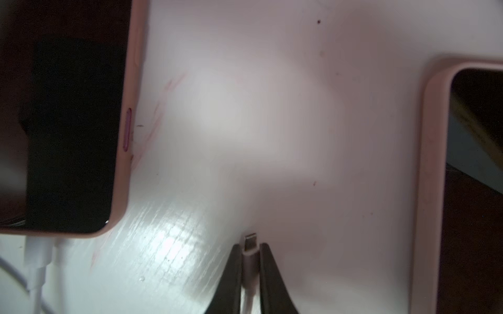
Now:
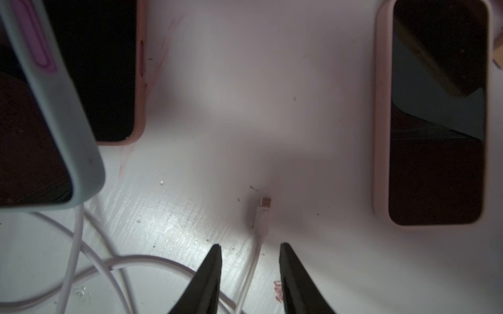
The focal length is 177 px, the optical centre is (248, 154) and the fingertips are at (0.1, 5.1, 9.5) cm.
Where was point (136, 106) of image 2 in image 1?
[115, 188]
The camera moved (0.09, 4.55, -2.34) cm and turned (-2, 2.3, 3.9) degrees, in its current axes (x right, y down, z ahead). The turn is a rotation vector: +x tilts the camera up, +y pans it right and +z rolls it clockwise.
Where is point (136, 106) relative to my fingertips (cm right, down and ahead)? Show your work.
In image 1: (115, 188)
Lens distortion: small
With the camera's turn undone = (115, 188) rotated by (2, -2.3, -3.9) degrees = (107, 192)
Parallax in y = 192 - 106 = 86 px
Pixels from centre = 192 - 154 = 38 px
Depth = (focal length · move down - pixels from centre · move ahead) / parallax = (177 · 4.55 - 38 · (-2.34)) / 86 = (805.35 - (-88.92)) / 86 = 894.27 / 86 = 10.4 cm
Right of the camera = (x - centre x) · depth / focal length = (136 - 248) · 10.4 / 177 = -6.6 cm
Down from the camera = (y - centre y) · depth / focal length = (106 - 154) · 10.4 / 177 = -2.8 cm
Offset = (right, down, depth) - fingertips = (-6.6, -2.8, 10.4) - (0.1, 5.1, 9.5) = (-6.7, -7.9, 0.9) cm
Would closing now pinch that exact spot? no
